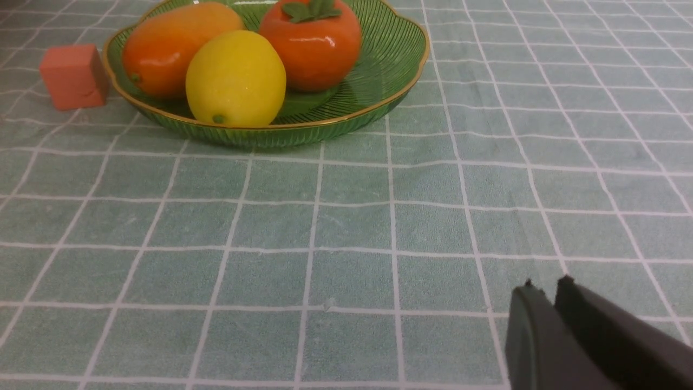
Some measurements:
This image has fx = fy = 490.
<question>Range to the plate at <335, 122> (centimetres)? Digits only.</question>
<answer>31.6</answer>
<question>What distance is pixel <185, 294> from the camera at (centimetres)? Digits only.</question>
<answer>25.9</answer>
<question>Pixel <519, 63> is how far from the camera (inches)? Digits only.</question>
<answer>17.3</answer>
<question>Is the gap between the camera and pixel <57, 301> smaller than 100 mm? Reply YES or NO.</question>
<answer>NO.</answer>
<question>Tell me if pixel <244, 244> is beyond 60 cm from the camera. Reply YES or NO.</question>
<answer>NO.</answer>
